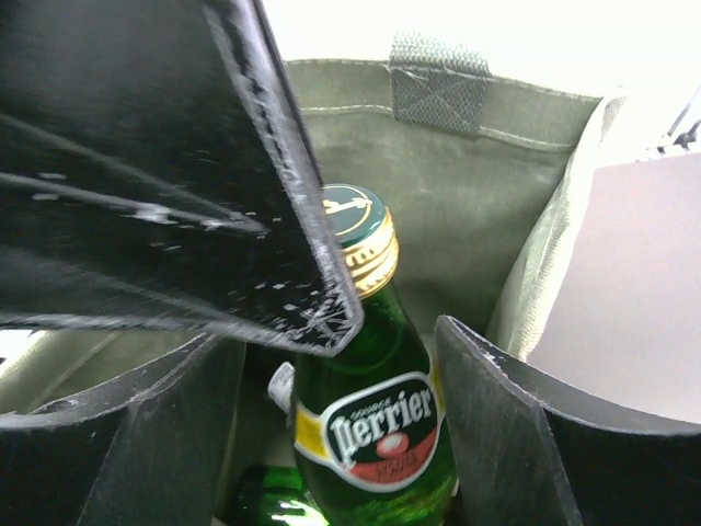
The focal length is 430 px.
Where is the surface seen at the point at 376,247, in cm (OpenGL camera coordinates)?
(0.6, 0.5, -10.0)

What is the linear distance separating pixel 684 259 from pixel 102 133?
1.768ft

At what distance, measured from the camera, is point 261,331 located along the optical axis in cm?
8.2

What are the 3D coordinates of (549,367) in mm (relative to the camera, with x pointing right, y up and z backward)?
(186, -94, -398)

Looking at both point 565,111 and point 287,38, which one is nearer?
point 565,111

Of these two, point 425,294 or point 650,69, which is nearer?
point 425,294

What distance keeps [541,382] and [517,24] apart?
0.45m

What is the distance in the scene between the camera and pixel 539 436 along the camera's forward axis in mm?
68

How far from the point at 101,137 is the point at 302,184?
0.03 meters

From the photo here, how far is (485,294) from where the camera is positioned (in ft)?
1.00

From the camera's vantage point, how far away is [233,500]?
31.9cm

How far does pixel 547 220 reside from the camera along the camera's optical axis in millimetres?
169

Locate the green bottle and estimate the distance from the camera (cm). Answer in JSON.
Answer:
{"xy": [372, 427], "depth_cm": 12.3}

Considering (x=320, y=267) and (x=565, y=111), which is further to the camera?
(x=565, y=111)

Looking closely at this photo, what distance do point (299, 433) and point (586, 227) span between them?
448mm

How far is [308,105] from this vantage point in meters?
0.19

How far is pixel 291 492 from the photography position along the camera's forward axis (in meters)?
0.32

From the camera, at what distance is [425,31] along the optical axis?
16.3cm
